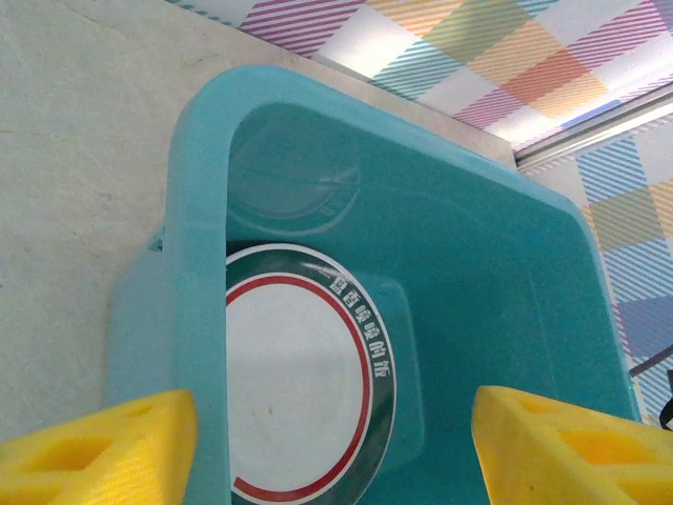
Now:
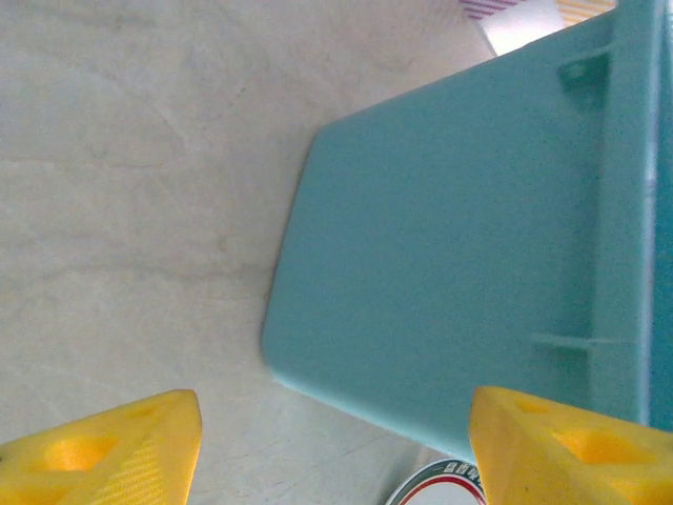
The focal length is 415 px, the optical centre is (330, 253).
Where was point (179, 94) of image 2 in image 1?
out of view
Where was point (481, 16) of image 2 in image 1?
[313, 47]
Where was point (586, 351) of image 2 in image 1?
out of view
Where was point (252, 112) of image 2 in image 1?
[19, 302]
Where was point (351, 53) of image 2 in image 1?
[141, 174]
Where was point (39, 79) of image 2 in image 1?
out of view
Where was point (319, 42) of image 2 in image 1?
[90, 188]
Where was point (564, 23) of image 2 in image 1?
[397, 22]
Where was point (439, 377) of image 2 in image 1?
out of view
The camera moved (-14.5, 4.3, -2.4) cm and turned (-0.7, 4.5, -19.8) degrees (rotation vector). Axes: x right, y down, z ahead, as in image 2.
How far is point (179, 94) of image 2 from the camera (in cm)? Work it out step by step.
Same point in image 1: out of view, so can't triangulate
Depth ≈ 20.4 cm
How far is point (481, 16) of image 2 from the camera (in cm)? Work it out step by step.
Same point in image 1: (313, 47)
Lens distortion: small
Without the rotation = (313, 47) rotated by (0.7, -4.5, 19.8) degrees = (353, 42)
Parallax in x = 353 - 481 = -128 px
Pixels from centre = 353 - 330 = 23 px
Depth = (focal length · move right - pixels from centre · move ahead) / parallax = (415 · (-14.5) - 23 · (-2.4)) / (-128) = (-6017.5 - (-55.2)) / (-128) = -5962.3 / (-128) = 46.6 cm
